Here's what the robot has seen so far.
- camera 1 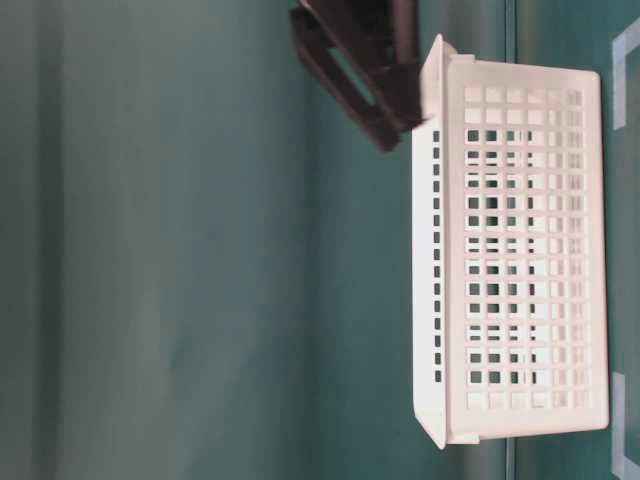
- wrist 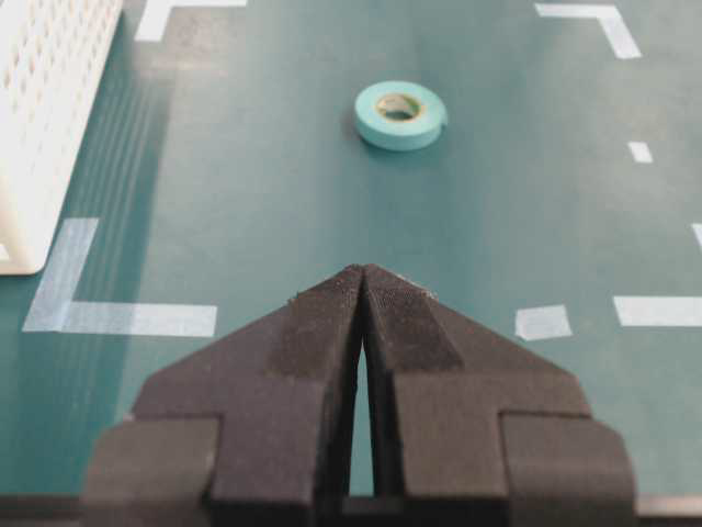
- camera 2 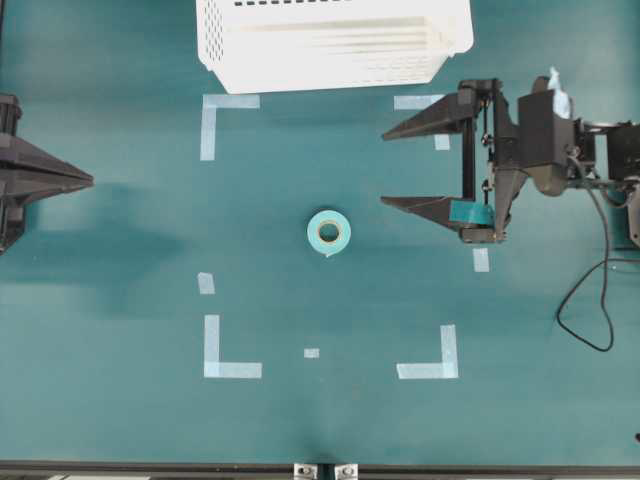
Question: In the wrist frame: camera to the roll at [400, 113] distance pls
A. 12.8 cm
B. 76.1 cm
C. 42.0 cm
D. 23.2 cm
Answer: C.

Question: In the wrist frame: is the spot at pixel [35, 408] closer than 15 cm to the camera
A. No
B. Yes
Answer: A.

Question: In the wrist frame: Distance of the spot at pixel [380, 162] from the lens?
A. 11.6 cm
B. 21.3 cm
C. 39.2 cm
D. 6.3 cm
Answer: C.

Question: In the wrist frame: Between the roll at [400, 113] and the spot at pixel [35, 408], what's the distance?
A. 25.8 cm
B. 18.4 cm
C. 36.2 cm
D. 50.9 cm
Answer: A.

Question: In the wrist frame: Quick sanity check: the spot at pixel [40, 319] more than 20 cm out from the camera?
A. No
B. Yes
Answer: B.

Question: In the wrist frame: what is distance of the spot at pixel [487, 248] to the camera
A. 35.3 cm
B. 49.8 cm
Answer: A.

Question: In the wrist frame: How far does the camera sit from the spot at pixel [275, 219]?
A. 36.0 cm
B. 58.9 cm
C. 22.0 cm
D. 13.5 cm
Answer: A.

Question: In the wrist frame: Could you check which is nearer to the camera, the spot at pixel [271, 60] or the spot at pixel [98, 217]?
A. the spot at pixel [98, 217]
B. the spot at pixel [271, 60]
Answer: A.

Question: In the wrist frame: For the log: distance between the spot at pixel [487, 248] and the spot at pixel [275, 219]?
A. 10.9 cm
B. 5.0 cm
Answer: A.

